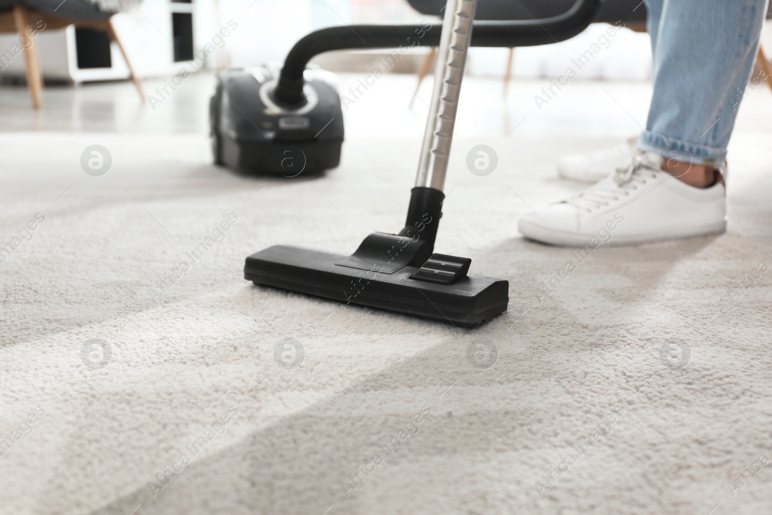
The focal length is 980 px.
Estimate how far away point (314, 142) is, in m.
1.67
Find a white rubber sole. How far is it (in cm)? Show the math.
Pixel: (614, 240)
Endpoints: (523, 235), (725, 229)
Span in pixels = sqrt((725 - 523)**2 + (235 - 229)**2) = 202 px
Actual span ~ 26.3 cm
Distance from the camera = focal length * actual span / span in pixels = 980 * 26.3 / 202 = 127.6 cm
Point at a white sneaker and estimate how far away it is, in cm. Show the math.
Pixel: (631, 209)
Endpoints: (517, 225), (724, 197)
Span in pixels = sqrt((724 - 517)**2 + (225 - 197)**2) = 209 px
Actual span ~ 27.5 cm
Distance from the camera = focal length * actual span / span in pixels = 980 * 27.5 / 209 = 128.9 cm
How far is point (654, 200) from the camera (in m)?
1.30
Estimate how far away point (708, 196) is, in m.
1.32
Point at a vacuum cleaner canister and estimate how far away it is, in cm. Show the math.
Pixel: (276, 123)
Endpoints: (209, 114), (342, 132)
Span in pixels = sqrt((342 - 209)**2 + (132 - 114)**2) = 134 px
Actual span ~ 22.6 cm
Distance from the camera = focal length * actual span / span in pixels = 980 * 22.6 / 134 = 165.3 cm
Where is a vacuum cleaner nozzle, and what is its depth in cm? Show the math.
Pixel: (380, 284)
Endpoints: (246, 263), (505, 305)
Span in pixels = sqrt((505 - 246)**2 + (305 - 263)**2) = 262 px
Actual span ~ 27.4 cm
Distance from the camera = focal length * actual span / span in pixels = 980 * 27.4 / 262 = 102.5 cm
